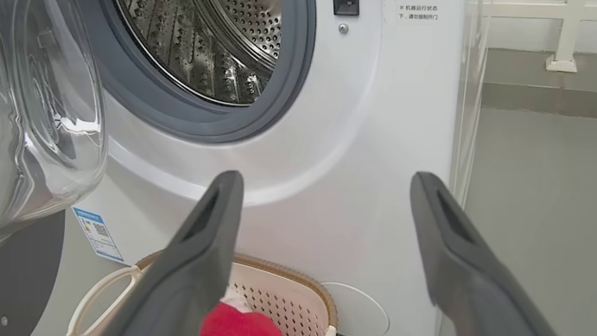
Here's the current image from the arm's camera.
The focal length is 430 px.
Of the spot at pixel column 253, row 212 and the spot at pixel column 407, row 93, the shallower in depth is the spot at pixel column 407, row 93.
The spot at pixel column 581, row 64 lies at roughly 44.6 in from the camera.
Along the camera's viewing axis, the spot at pixel column 405, row 225 is 17.1 in out.
The spot at pixel column 581, row 64 lies at a distance from the spot at pixel column 253, row 212 of about 43.1 in.
The distance from the camera to the spot at pixel column 262, row 246 is 21.8 in.
From the spot at pixel column 405, row 225 to the spot at pixel column 342, row 38 it is 7.8 in.
The range from the camera to the spot at pixel column 342, row 38 is 14.6 in.
